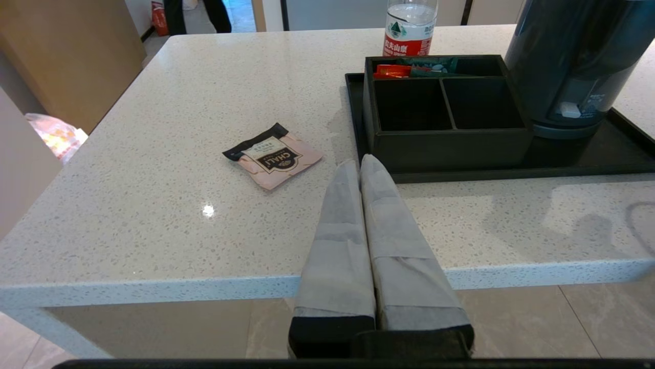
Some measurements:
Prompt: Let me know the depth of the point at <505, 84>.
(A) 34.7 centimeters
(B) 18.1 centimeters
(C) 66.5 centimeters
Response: A

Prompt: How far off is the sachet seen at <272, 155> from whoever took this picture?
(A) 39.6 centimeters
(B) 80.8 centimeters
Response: A

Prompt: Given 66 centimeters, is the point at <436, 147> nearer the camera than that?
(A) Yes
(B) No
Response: A

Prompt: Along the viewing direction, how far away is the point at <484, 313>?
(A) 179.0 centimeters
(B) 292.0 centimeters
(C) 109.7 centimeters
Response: C

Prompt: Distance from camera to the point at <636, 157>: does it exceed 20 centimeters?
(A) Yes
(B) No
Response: A

